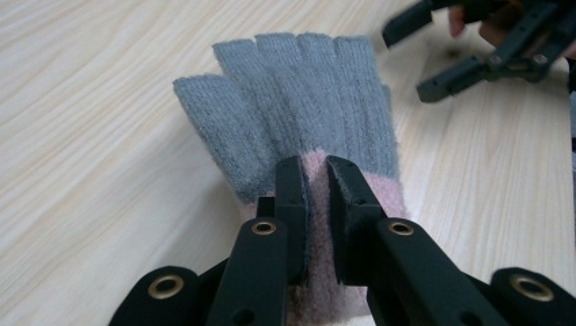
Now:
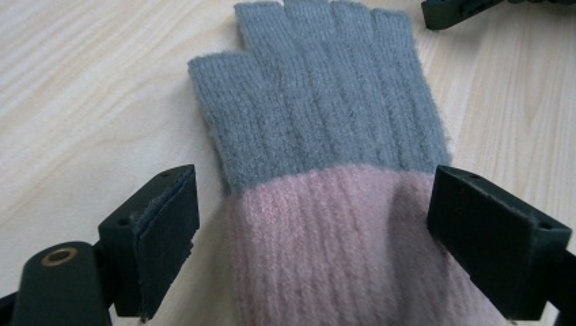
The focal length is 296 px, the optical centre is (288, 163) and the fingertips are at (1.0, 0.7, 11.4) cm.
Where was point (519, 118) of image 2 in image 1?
[481, 155]
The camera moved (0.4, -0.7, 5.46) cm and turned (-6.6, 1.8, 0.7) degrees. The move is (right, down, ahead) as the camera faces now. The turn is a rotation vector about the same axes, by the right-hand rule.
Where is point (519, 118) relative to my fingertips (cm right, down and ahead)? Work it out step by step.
In image 1: (481, 155)
Lens distortion: small
Without the rotation = (481, 155) rotated by (6.6, -1.8, -0.7) degrees = (470, 119)
Disparity in x = 470 - 519 = -49 px
Pixels from centre = 470 - 288 = 182 px
Depth = (focal length * move right - pixels from centre * move ahead) / disparity = (296 * 0.4 - 182 * 5.46) / (-49) = (118.4 - 993.72) / (-49) = -875.32 / (-49) = 17.9 cm
Right of the camera ≈ 14.2 cm
Down from the camera ≈ -2.7 cm
From the fingertips = (right, down, depth) - fingertips = (14.2, -2.7, 17.9) - (1.0, 0.7, 11.4) = (13.2, -3.4, 6.5) cm
Between the fingers? no
